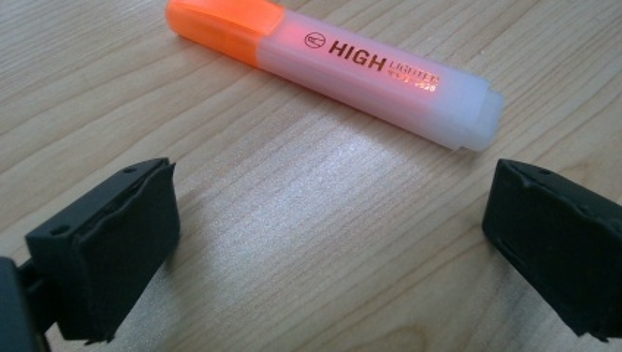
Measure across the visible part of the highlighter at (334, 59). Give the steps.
Actual size: about 2.2 cm
Edges: (322, 92), (346, 31)
Size in the image = sqrt((346 - 322)^2 + (92 - 31)^2) = 66 px
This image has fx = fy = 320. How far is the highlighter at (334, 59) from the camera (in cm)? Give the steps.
Depth = focal length * actual size / size in the image = 320 * 2.2 / 66 = 10.7 cm
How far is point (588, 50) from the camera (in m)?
0.125
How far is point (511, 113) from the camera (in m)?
0.113
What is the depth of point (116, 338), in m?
0.084
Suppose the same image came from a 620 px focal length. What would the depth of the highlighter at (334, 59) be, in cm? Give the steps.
Depth = focal length * actual size / size in the image = 620 * 2.2 / 66 = 20.7 cm
